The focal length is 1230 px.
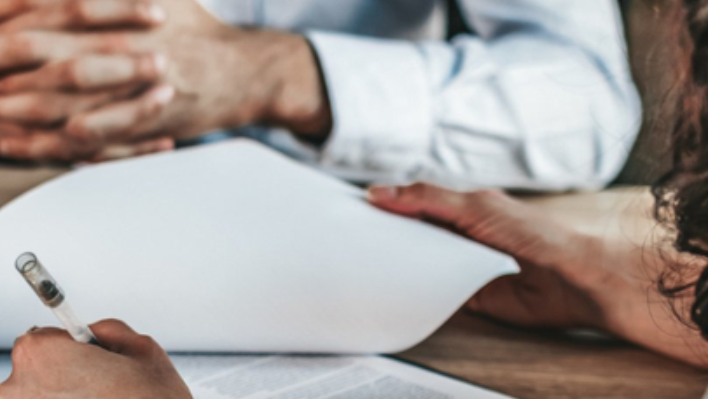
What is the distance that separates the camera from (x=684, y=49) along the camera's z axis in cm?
58

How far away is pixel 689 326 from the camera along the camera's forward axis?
731 mm

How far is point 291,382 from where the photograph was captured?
69cm

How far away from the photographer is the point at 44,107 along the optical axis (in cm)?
103

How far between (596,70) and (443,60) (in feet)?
0.58

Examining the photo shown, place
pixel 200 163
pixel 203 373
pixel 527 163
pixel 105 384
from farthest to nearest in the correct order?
pixel 527 163 > pixel 200 163 > pixel 203 373 > pixel 105 384

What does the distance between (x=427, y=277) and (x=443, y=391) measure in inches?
3.6

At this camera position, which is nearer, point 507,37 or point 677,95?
point 677,95

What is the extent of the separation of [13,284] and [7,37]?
14.8 inches

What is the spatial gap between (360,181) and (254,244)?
1.48ft

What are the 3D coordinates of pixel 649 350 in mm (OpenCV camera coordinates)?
(183, 95, 786)

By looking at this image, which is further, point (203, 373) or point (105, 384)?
point (203, 373)

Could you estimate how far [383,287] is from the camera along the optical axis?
0.74m

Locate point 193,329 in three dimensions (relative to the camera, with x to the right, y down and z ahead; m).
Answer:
(-0.09, 0.08, 0.71)

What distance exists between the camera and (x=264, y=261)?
0.74 meters

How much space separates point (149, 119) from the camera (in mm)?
1058

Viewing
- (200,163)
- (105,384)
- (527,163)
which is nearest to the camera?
(105,384)

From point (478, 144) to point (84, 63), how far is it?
41 centimetres

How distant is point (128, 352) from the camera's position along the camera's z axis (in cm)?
59

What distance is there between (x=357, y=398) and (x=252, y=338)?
78 millimetres

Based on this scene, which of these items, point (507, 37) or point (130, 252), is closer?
point (130, 252)

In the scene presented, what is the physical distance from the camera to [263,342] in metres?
0.71

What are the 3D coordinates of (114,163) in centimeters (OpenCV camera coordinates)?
(-16, -2, 80)
